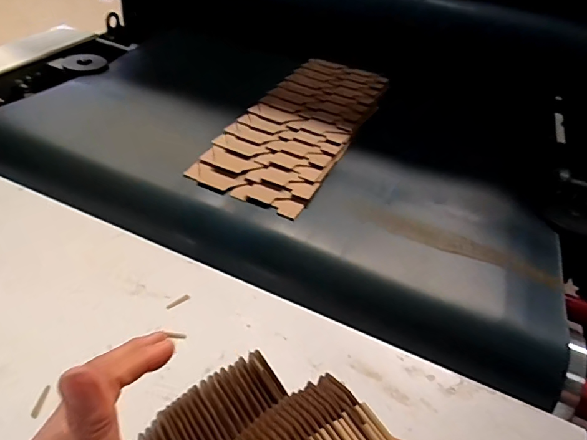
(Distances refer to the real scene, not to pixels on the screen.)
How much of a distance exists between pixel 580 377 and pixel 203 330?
46.8 centimetres

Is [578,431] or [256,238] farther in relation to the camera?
[256,238]

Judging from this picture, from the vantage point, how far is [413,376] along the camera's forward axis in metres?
0.521

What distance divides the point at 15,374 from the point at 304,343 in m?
0.321

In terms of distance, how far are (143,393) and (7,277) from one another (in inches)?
10.26

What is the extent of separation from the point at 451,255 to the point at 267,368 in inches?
15.70

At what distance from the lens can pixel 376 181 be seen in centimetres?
75.6

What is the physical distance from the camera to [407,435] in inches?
18.68

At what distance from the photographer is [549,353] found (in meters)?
0.591

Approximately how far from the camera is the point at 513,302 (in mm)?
628

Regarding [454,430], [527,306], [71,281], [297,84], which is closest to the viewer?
[454,430]

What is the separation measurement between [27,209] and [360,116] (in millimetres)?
633

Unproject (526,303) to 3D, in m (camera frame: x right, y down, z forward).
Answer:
(0.315, 0.114, 0.626)

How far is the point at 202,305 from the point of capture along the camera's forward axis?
0.559 m

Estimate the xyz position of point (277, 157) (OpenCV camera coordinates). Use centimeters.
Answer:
(-2.9, -10.7, 76.9)

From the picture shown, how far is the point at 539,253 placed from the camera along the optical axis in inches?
27.55

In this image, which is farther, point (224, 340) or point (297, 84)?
point (297, 84)

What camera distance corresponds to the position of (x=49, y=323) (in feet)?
1.683

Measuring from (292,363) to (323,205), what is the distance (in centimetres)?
27.3

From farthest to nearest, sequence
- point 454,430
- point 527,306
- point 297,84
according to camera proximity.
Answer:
point 297,84 > point 527,306 > point 454,430

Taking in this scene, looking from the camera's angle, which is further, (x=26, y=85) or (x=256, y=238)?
(x=26, y=85)

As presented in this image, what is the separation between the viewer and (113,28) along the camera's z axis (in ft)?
4.027

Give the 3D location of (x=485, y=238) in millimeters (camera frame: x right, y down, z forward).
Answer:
(287, 28, 692)
